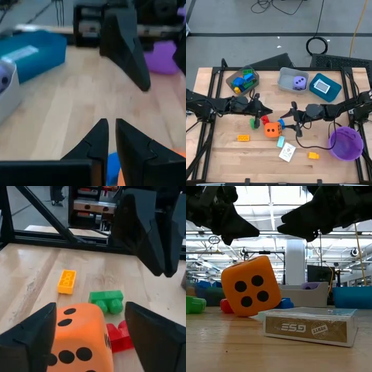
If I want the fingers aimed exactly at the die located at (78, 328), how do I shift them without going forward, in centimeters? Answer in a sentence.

You point straight at the die located at (78, 328) after moving 0.6 cm left and 5.3 cm down.

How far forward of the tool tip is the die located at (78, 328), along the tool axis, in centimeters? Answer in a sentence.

Counting only the direction the gripper points, the die located at (78, 328) is ahead of the jaw tips by 4.9 cm.

